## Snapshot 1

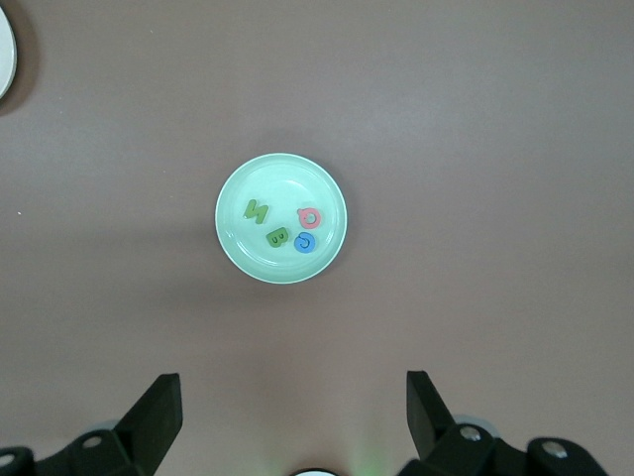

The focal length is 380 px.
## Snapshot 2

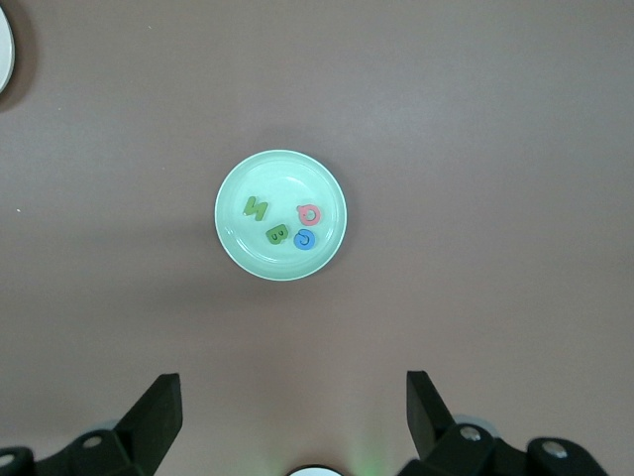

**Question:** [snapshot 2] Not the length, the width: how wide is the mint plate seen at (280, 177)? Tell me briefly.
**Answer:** About 19.9cm.

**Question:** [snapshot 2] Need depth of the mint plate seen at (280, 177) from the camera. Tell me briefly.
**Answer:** Around 58.5cm.

